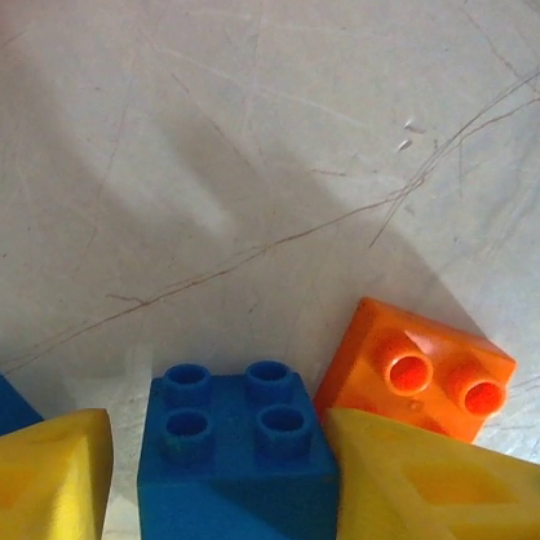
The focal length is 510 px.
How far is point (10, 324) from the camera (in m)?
0.103
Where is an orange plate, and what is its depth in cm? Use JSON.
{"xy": [402, 366], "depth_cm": 9.6}
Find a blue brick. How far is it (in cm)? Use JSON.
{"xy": [238, 478], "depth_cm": 7.8}
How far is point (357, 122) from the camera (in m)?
0.096
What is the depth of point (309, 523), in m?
0.082
